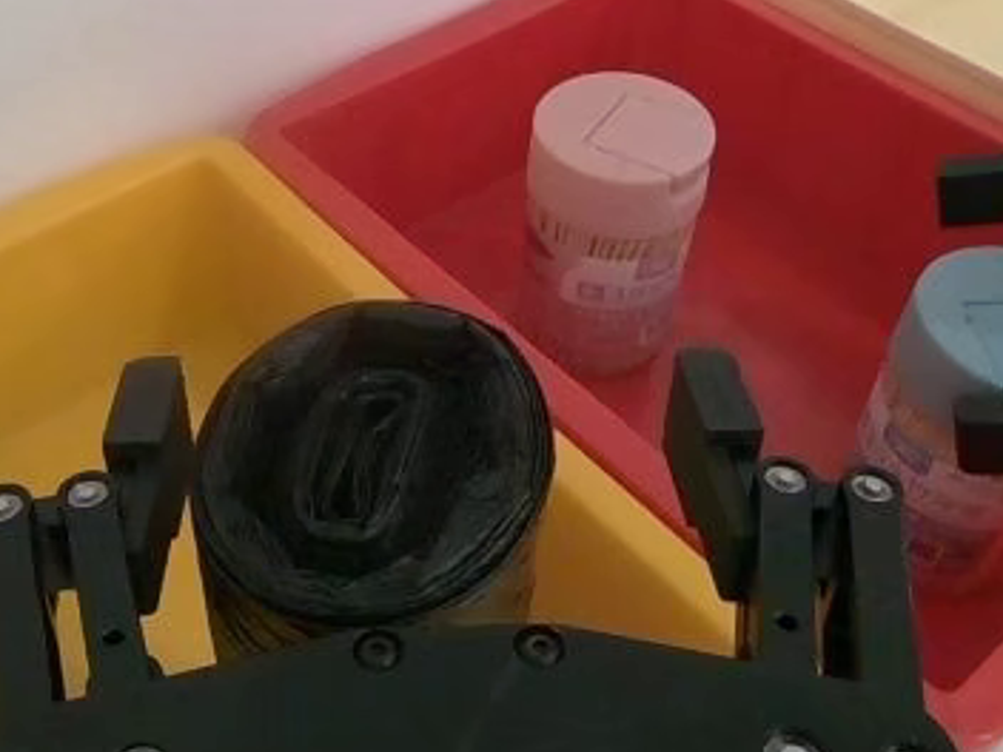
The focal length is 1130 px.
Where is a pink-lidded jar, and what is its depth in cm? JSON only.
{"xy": [622, 141], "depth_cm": 30.2}
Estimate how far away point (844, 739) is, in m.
0.104
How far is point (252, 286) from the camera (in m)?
0.321
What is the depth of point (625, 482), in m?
0.238
